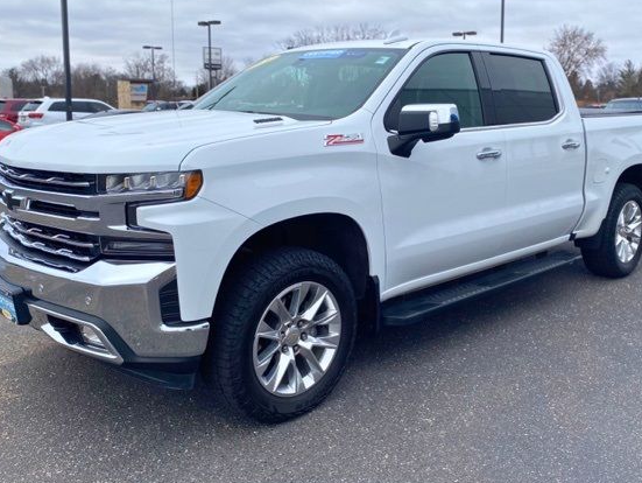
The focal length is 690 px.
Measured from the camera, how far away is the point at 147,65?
6574 cm

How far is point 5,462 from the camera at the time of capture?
10.4 ft

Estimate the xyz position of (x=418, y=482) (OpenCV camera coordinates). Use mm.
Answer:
(424, 1041, 3022)

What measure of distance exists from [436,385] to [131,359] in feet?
5.85

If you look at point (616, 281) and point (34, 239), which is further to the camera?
point (616, 281)

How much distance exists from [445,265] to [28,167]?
95.6 inches

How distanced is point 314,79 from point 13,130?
14.2 meters

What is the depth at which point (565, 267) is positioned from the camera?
6.67 meters

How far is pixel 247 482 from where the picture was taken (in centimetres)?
303

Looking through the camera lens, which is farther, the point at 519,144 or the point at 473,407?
the point at 519,144

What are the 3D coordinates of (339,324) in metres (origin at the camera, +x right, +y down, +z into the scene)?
(0.10, 0.44, 3.70)

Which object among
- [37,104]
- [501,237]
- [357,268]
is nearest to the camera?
[357,268]

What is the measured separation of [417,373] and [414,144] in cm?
137

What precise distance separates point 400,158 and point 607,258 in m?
3.01

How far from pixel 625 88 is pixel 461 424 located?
248 ft

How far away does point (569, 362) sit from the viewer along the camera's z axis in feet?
14.2

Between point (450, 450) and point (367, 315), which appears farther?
point (367, 315)

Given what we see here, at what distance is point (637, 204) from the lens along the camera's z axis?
6175mm

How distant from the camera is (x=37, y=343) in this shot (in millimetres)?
4556

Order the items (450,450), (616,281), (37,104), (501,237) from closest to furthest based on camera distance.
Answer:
(450,450) → (501,237) → (616,281) → (37,104)

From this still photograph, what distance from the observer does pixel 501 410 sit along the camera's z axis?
3.68m

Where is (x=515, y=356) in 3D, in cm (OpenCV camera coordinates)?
(124, 73, 443)

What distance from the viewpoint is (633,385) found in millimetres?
3981
